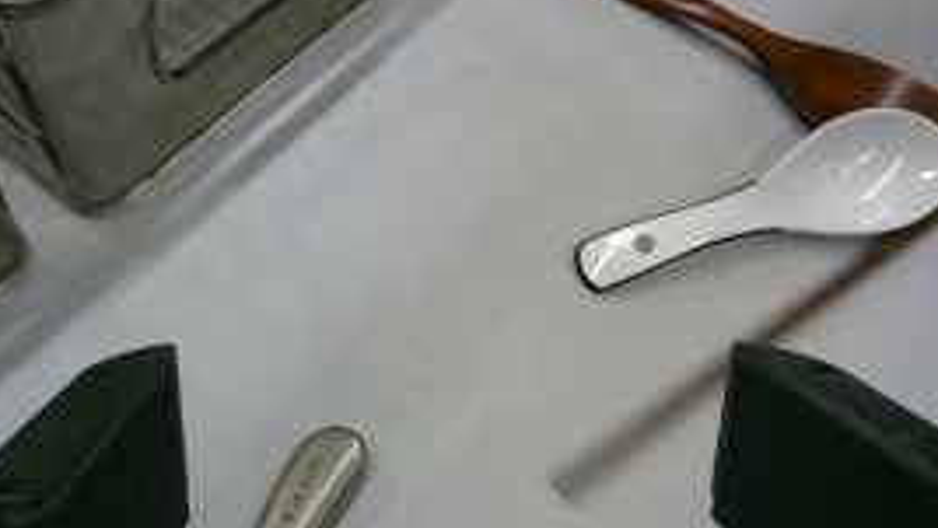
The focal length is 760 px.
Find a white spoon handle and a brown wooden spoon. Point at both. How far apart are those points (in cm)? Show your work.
White spoon handle: pixel (624, 253), depth ~ 23.2 cm
Brown wooden spoon: pixel (831, 82), depth ~ 26.8 cm
Gap in the image plane ~ 10.8 cm
Depth gap = 26.8 - 23.2 = 3.6 cm
Distance = sqrt(gap in the image plane**2 + depth gap**2) = sqrt(10.8**2 + 3.6**2) = 11.4 cm
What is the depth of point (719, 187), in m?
0.261
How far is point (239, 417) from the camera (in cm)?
20.5
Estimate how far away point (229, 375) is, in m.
0.210
